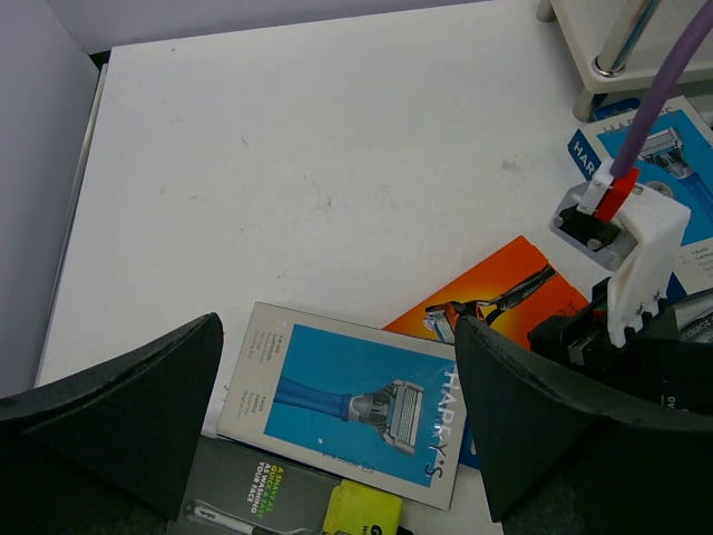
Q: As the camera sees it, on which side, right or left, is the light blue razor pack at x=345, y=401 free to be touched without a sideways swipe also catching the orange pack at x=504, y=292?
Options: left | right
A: left
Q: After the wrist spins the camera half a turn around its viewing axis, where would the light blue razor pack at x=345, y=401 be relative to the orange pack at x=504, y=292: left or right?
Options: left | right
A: right
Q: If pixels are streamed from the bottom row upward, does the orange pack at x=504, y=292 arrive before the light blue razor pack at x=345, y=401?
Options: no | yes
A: no
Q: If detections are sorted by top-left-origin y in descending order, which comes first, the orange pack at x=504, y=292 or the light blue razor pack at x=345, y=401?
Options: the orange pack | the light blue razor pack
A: the light blue razor pack
